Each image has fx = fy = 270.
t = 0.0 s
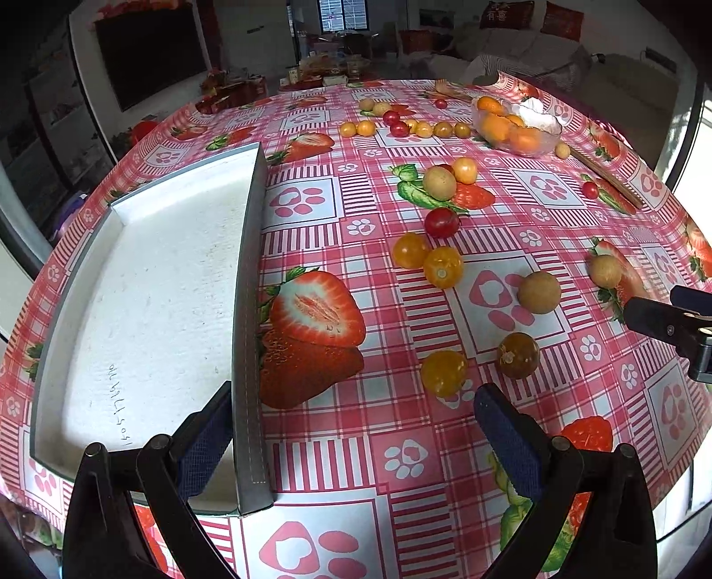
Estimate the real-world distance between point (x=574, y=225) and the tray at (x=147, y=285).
Just about 36.7 centimeters.

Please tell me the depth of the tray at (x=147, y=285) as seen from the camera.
I'd estimate 17.0 centimeters.

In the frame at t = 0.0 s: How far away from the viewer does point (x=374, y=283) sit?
Depth: 16.1 centimeters.

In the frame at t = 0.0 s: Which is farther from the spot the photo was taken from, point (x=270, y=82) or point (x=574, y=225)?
Point (x=270, y=82) is the farther one.

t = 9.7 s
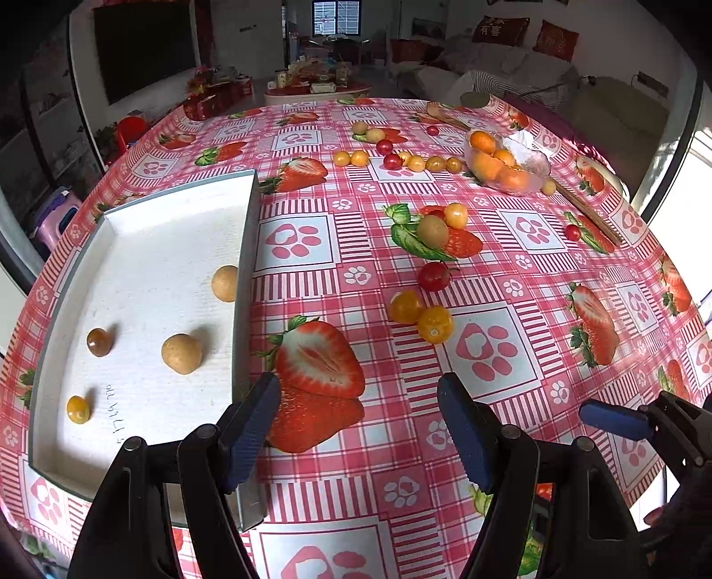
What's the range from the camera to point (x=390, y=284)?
Somewhere near 20.0 centimeters.

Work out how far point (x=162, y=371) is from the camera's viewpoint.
About 14.7 centimeters.

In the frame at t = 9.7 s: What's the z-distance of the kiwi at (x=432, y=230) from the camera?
20.7 centimeters from the camera.

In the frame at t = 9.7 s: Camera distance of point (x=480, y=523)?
Approximately 10.6 centimeters.

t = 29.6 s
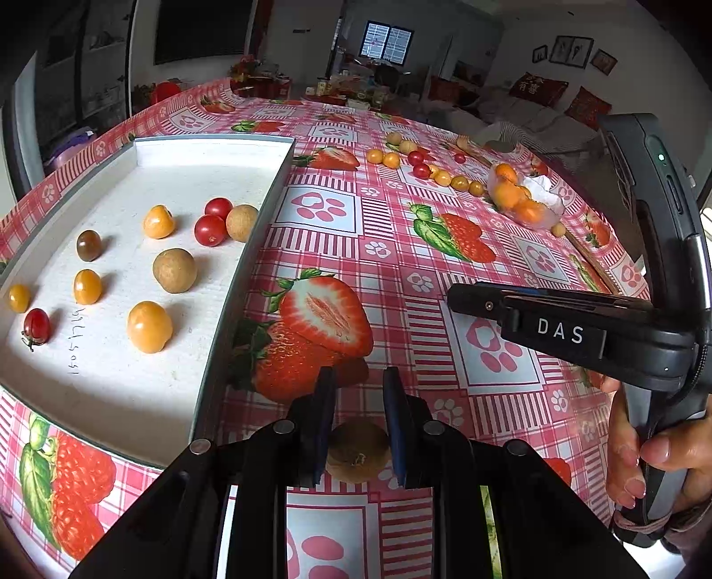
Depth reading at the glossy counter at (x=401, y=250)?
Maybe 20.7 centimeters.

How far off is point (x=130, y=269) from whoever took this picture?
13.2 centimeters.

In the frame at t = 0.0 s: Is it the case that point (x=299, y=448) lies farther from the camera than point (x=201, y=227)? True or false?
false

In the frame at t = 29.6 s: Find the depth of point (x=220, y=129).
Maybe 32.5 centimeters.

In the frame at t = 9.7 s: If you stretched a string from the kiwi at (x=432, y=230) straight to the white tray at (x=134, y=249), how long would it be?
Close to 29.8 centimeters.

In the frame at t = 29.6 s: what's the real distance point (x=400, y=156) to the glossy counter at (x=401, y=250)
Approximately 23.2 centimeters.

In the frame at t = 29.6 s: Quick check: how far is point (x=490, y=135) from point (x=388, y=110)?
That's roughly 73.8 centimeters.

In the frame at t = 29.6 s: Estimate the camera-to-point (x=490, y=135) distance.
Around 129.5 centimeters.

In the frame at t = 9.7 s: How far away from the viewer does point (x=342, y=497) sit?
Point (x=342, y=497) sits about 11.9 centimeters away.

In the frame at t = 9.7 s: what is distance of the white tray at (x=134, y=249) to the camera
Roughly 21.6 centimeters from the viewpoint.

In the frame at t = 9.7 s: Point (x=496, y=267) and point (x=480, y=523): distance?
roughly 19.6 centimeters

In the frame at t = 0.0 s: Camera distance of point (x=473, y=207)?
It's roughly 19.7 centimeters from the lens.

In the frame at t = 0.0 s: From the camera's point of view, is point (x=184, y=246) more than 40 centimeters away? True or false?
false

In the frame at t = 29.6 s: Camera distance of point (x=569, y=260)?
29.2 centimeters or so.

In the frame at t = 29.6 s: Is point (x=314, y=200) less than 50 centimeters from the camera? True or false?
true

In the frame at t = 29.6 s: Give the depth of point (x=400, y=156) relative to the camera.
Depth: 35.8 centimeters.

